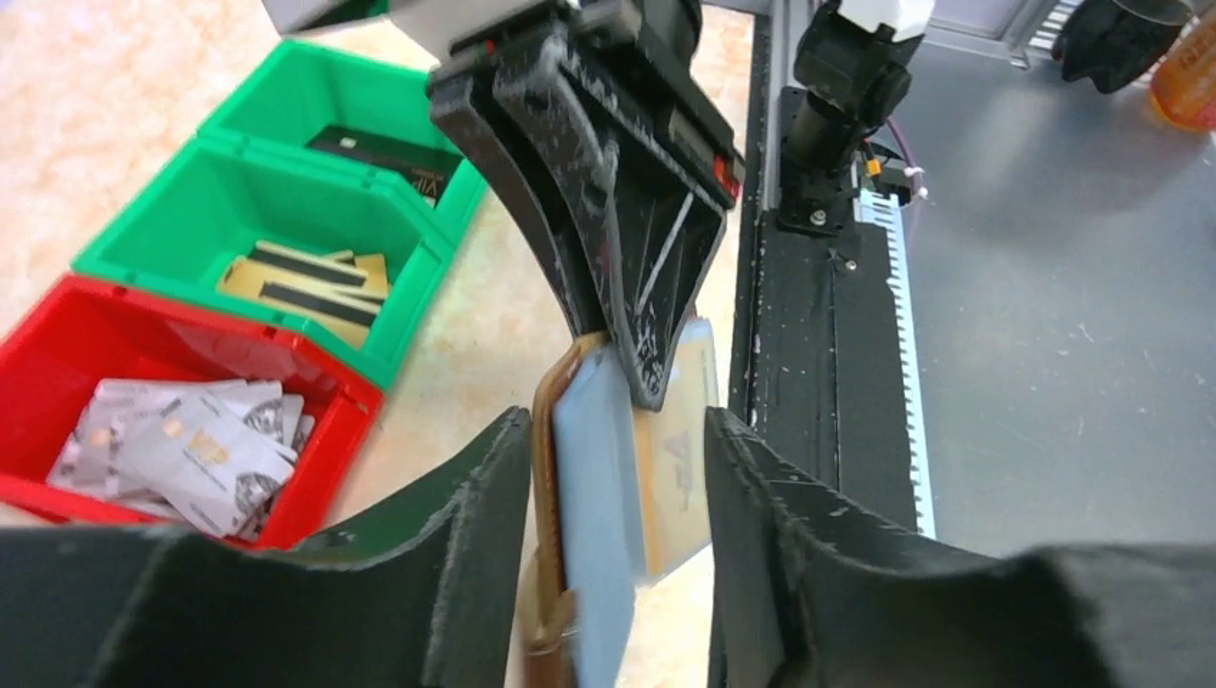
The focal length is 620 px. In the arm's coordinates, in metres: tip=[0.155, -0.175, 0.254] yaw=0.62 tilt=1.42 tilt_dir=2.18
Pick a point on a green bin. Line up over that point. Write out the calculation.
Green bin: at (230, 197)
Spot straight below the gripper: (610, 489)
Gap right in the picture ≈ -0.268 m
Gap up in the picture ≈ 0.256 m
Picture right, in the arm's axes = (cos(yaw), sin(yaw)) = (cos(0.62), sin(0.62)) = (0.814, 0.581)
Picture up, in the arm's axes = (-sin(yaw), cos(yaw)) = (-0.581, 0.814)
Move = gap right * picture right + gap up * picture up = -0.268 * (0.814, 0.581) + 0.256 * (-0.581, 0.814) = (-0.367, 0.053) m
Goal = tip + move = (0.155, -0.175) + (-0.367, 0.053) = (-0.212, -0.122) m
Length of the move = sqrt((-0.367)^2 + 0.053^2) = 0.371 m
Lined up before the move (within 0.02 m)? 0.371 >= 0.02, so no
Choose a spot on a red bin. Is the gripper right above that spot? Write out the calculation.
Red bin: at (103, 330)
Spot straight below the gripper: (610, 489)
Gap right in the picture ≈ -0.299 m
Gap up in the picture ≈ 0.136 m
Picture right, in the arm's axes = (cos(yaw), sin(yaw)) = (cos(0.62), sin(0.62)) = (0.814, 0.581)
Picture up, in the arm's axes = (-sin(yaw), cos(yaw)) = (-0.581, 0.814)
Move = gap right * picture right + gap up * picture up = -0.299 * (0.814, 0.581) + 0.136 * (-0.581, 0.814) = (-0.322, -0.063) m
Goal = tip + move = (0.155, -0.175) + (-0.322, -0.063) = (-0.167, -0.238) m
Length of the move = sqrt((-0.322)^2 + (-0.063)^2) = 0.328 m
Lined up (within 0.02 m)? 0.328 >= 0.02, so no
